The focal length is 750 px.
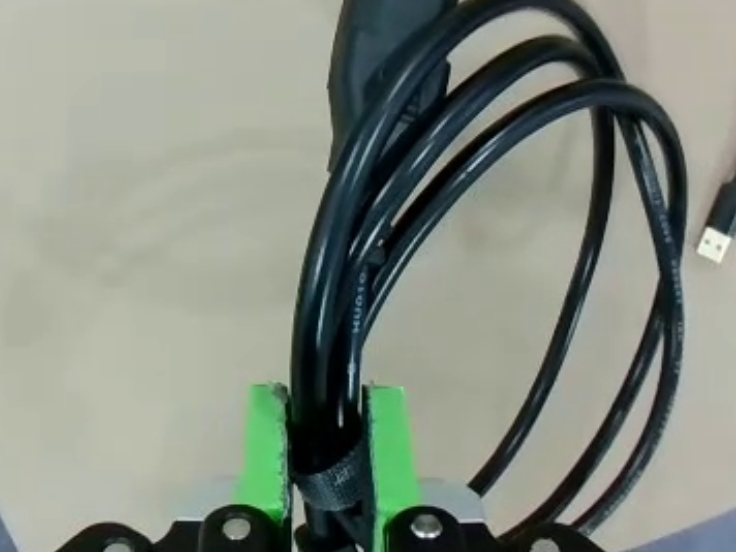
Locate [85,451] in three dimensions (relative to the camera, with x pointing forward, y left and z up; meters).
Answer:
(0.299, 0.120, -0.076)

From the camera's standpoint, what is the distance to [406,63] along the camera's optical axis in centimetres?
13.7

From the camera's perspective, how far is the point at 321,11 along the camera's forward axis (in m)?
0.259

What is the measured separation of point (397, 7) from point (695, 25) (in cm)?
20.0

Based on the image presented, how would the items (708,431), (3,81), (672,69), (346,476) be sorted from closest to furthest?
1. (346,476)
2. (3,81)
3. (672,69)
4. (708,431)

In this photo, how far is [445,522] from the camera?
0.354 feet

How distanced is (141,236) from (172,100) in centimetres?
5.3

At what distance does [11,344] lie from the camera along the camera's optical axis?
0.280 metres

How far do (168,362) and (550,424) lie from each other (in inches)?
6.72

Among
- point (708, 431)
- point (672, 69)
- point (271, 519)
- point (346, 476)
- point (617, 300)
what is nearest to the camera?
point (271, 519)

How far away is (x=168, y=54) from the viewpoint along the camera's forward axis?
0.256m

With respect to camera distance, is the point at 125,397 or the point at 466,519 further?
the point at 125,397

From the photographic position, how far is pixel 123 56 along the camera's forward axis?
25.3 centimetres

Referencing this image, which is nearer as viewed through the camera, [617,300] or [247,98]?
[247,98]

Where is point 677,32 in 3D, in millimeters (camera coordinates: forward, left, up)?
(282, -130, 99)

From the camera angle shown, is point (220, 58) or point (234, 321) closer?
point (220, 58)

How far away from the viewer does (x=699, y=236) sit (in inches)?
12.27

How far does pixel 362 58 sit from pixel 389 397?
0.066 metres

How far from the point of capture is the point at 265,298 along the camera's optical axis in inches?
11.43

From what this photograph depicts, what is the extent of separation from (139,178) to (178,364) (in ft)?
0.253

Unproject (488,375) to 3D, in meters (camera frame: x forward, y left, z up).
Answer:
(0.316, -0.052, -0.042)

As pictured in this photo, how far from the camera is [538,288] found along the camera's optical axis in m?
0.307

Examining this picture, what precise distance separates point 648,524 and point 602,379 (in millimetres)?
99
